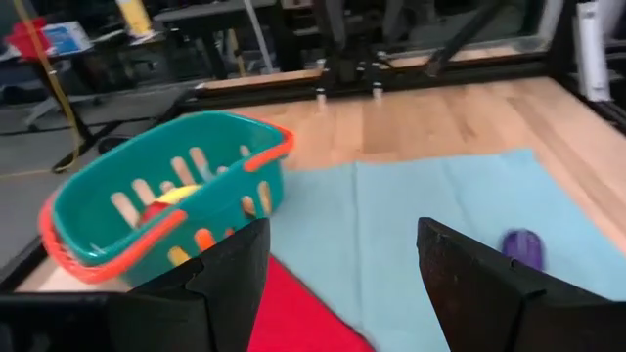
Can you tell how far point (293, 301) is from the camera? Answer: Point (293, 301) lies at roughly 28 centimetres from the camera.
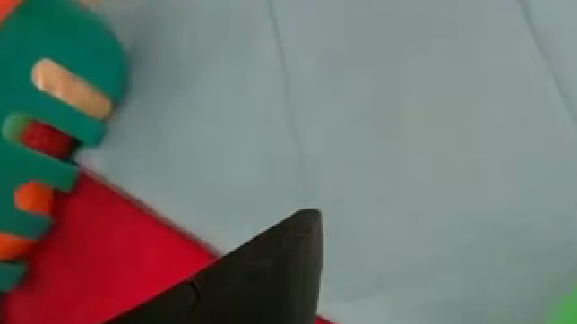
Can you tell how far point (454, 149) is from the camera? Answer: Point (454, 149) lies at roughly 22 centimetres from the camera.
